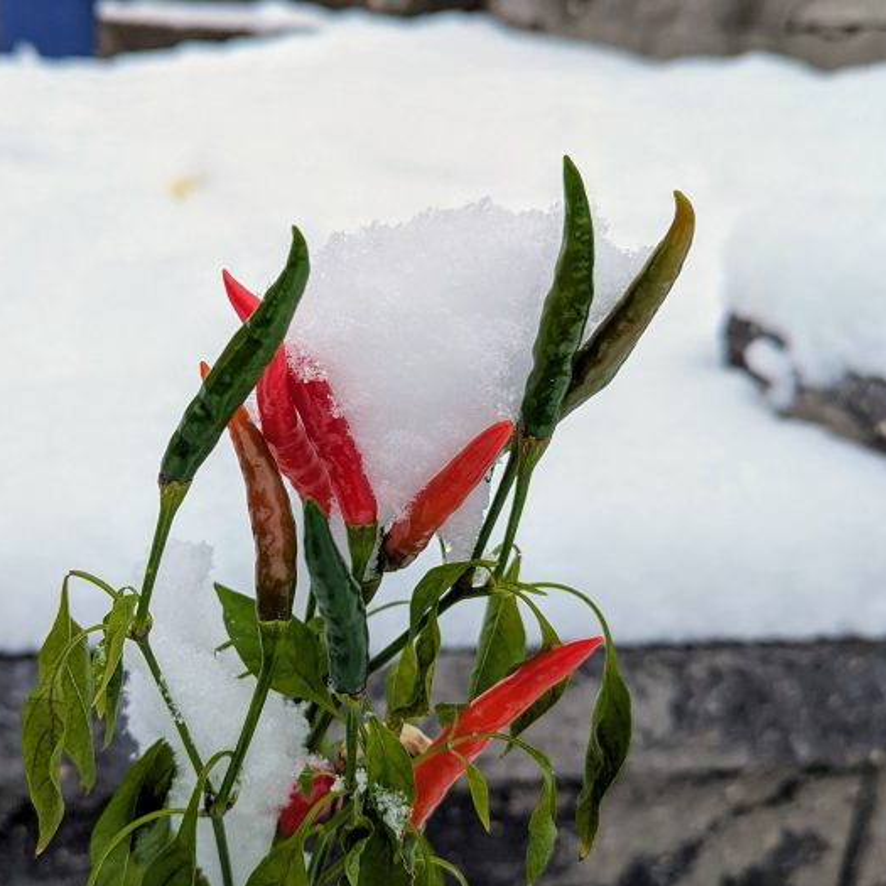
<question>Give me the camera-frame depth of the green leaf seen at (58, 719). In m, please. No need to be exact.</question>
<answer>about 0.35 m</answer>
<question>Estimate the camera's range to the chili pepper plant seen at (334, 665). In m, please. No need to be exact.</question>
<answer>about 0.34 m</answer>
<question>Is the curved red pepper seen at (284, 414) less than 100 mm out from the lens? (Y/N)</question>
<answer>N</answer>
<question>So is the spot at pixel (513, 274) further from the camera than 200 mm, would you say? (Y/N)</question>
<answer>Y</answer>
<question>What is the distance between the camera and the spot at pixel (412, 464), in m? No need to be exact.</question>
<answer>about 0.36 m</answer>
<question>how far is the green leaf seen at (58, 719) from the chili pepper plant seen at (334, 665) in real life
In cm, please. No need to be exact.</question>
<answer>about 6 cm</answer>
